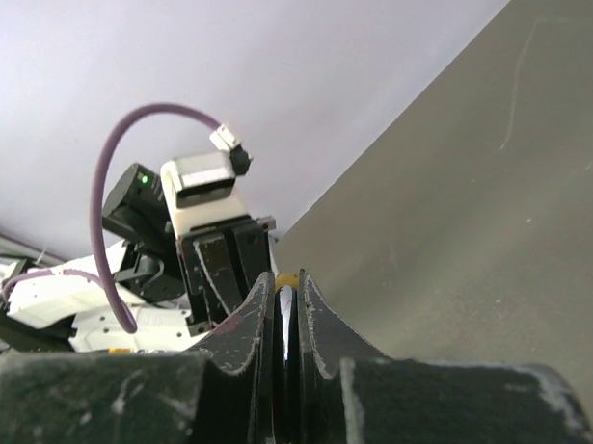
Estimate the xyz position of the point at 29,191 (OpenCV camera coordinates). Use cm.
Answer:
(-49.1, -5.7, 69.1)

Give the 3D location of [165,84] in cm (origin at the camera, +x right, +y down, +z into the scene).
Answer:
(-22.2, -23.3, 64.1)

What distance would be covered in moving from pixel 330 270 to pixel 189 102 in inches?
15.18

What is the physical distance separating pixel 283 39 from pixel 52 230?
0.576 m

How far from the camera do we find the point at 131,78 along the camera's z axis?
624 millimetres

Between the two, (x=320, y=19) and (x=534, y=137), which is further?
(x=320, y=19)

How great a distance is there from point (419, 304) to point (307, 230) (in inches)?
12.44

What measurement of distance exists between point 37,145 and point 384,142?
619 mm

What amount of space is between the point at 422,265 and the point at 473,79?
33.5 centimetres

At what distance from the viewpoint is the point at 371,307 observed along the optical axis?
0.563 m

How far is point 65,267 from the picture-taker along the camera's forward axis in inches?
17.46

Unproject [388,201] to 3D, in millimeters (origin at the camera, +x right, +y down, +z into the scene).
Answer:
(155, -34, 641)

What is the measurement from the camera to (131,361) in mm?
34

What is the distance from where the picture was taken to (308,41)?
0.656 m

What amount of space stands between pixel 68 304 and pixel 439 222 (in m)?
0.499

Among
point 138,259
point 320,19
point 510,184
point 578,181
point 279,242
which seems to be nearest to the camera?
point 138,259

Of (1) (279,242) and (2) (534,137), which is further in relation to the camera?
(1) (279,242)

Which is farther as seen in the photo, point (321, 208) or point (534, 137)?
point (321, 208)

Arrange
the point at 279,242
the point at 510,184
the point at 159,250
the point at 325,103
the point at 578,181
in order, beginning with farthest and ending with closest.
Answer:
the point at 279,242, the point at 325,103, the point at 510,184, the point at 578,181, the point at 159,250

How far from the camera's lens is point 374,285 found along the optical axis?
57.9 cm

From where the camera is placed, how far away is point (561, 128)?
0.476 metres

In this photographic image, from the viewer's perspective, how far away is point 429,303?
1.632ft

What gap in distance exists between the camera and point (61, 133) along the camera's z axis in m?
0.646
